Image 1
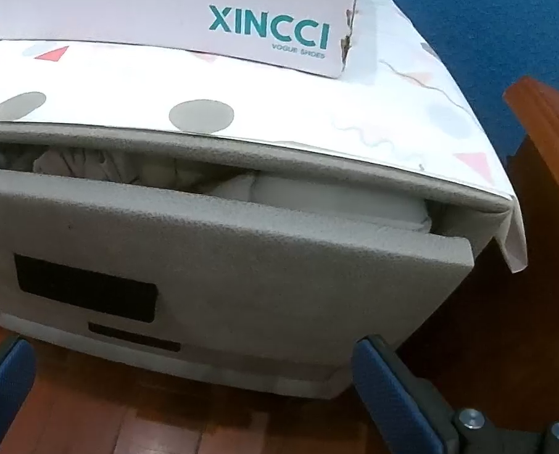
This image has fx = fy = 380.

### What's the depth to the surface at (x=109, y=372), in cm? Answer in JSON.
{"answer_cm": 50.3}

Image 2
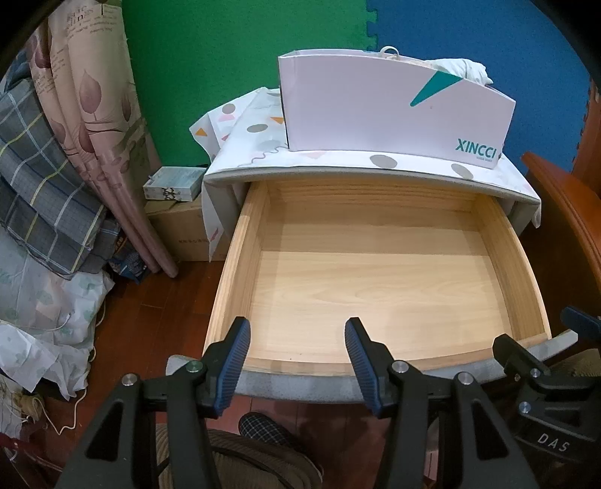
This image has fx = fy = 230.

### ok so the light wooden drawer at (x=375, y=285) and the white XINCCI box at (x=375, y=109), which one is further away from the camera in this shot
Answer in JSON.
{"answer": "light wooden drawer"}

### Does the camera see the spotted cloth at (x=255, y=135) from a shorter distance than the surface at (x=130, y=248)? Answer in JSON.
{"answer": true}

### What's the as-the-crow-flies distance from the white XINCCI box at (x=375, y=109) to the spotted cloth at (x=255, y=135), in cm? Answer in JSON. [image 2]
{"answer_cm": 16.7}

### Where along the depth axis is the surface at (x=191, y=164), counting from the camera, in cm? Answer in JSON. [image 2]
{"answer_cm": 65.5}

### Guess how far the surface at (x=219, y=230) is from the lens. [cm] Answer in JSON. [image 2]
{"answer_cm": 37.8}

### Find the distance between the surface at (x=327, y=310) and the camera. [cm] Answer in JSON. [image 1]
{"answer_cm": 22.3}

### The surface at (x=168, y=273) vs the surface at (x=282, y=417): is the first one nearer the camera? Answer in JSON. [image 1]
{"answer": true}

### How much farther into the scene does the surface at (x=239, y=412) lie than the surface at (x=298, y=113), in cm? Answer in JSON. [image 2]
{"answer_cm": 26.9}

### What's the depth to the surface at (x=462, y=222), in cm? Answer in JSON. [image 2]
{"answer_cm": 33.9}

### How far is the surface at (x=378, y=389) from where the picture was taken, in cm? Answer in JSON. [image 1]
{"answer_cm": 9.4}

